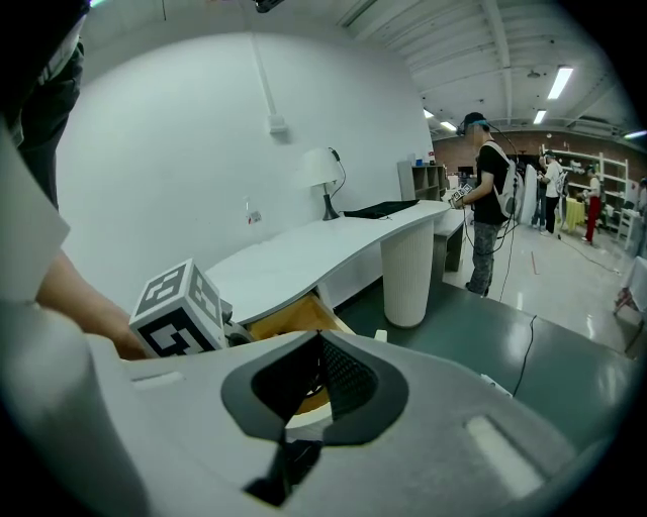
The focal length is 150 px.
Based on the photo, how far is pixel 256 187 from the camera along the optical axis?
677 mm

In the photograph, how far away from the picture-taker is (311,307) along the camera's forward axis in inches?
18.70

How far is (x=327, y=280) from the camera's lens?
103.1 cm

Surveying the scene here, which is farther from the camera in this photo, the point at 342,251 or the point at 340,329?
the point at 342,251

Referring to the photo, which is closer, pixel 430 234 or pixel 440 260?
pixel 430 234

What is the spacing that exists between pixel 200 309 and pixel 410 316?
1004mm

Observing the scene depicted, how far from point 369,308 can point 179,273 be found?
1176 millimetres

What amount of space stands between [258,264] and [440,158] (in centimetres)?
615.8

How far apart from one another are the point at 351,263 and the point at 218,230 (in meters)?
0.86

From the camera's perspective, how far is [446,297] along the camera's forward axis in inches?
37.43

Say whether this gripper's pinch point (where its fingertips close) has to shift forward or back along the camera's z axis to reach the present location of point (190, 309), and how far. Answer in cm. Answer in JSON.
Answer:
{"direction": "back", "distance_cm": 1.9}

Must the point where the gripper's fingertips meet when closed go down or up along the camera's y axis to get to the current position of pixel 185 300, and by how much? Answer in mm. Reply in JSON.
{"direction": "up", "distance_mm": 23}

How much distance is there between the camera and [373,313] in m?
1.05

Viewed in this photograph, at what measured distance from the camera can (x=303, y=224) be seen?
0.85 m

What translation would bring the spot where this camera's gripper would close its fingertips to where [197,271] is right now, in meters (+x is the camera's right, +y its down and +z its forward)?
(-0.117, -0.039, 0.024)

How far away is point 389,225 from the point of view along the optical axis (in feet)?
1.58

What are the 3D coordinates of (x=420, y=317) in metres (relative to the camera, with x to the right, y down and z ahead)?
(0.623, 0.375, 0.823)

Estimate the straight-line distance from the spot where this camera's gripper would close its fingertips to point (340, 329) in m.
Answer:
0.26

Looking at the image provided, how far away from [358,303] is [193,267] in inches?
47.12

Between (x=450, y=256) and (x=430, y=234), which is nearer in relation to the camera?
(x=430, y=234)

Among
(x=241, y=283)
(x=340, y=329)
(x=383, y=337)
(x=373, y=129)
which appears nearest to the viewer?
(x=383, y=337)

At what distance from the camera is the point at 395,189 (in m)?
1.16

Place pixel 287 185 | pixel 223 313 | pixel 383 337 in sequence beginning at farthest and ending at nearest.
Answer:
pixel 287 185 > pixel 383 337 > pixel 223 313

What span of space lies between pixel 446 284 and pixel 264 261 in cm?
138.1

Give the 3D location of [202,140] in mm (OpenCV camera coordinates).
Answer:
(-541, -539, 496)

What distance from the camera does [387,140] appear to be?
3.304 feet

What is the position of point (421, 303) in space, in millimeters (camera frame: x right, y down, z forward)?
(583, 266, 774)
